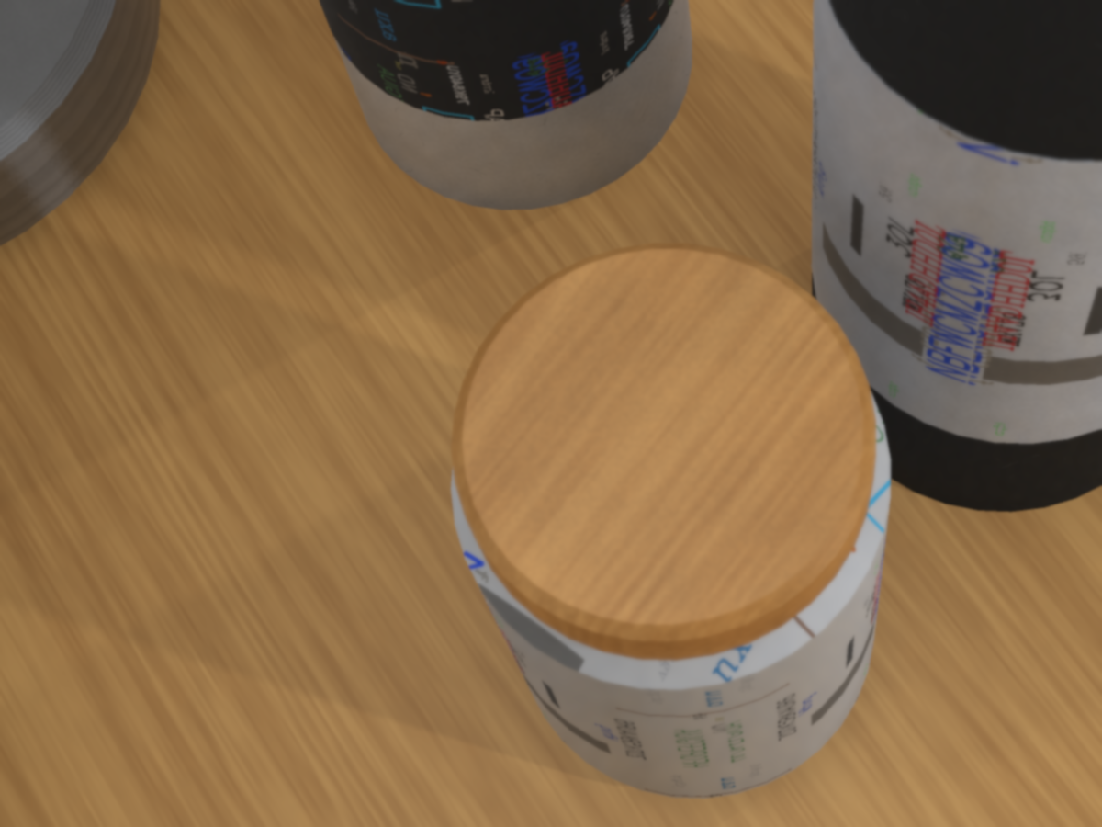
[INFO] point x=804, y=24 depth: 0.474 metres.
[INFO] the jar near x=676, y=514 depth value: 0.318 metres.
[INFO] point x=504, y=572 or point x=366, y=114 farther away: Point x=366, y=114.
